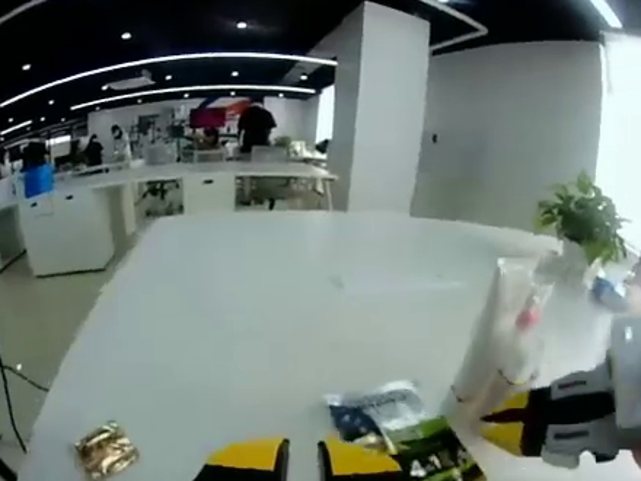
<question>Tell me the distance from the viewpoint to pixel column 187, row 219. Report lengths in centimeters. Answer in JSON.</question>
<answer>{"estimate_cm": 93.2}</answer>
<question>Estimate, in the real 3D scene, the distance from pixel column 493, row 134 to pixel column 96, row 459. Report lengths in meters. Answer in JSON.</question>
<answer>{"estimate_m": 3.218}</answer>
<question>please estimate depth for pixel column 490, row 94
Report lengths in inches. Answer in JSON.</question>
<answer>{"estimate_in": 96.6}</answer>
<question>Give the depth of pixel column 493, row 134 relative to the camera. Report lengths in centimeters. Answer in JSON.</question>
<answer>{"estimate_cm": 249.4}</answer>
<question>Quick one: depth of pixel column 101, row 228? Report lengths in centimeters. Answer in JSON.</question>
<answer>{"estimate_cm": 212.3}</answer>
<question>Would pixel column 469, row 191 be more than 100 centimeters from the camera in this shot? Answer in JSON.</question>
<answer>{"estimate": true}</answer>
